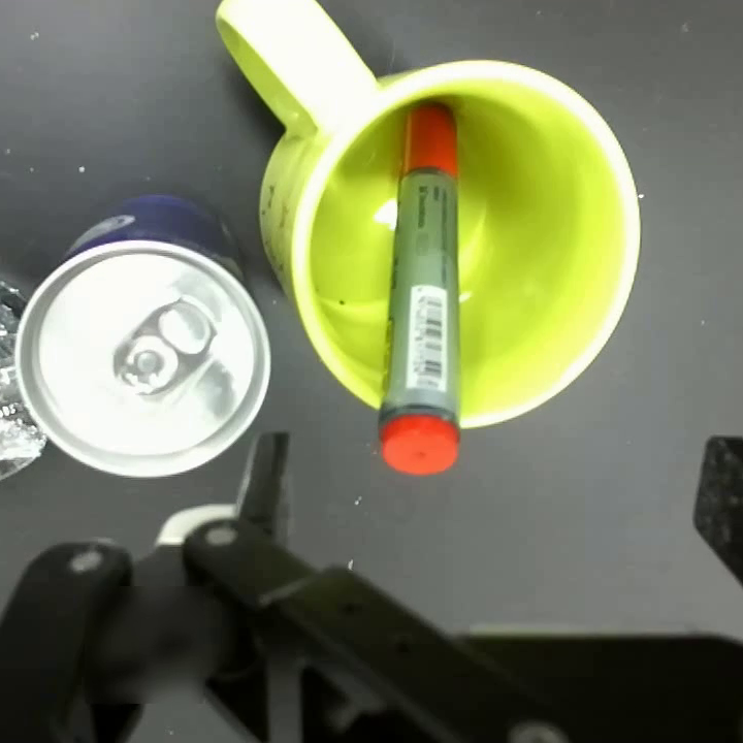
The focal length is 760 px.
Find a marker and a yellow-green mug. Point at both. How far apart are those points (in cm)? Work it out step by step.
Marker: pixel (428, 236), depth ≈ 19.5 cm
Yellow-green mug: pixel (561, 248), depth ≈ 20.9 cm
Offset across the image ≈ 3.8 cm
Depth offset = 20.9 - 19.5 = 1.4 cm
Distance = √(offset across the image² + depth offset²) = √(3.8² + 1.4²) = 4.0 cm
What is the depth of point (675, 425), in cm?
32.4
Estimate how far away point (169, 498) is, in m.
0.286
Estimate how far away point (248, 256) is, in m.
0.261
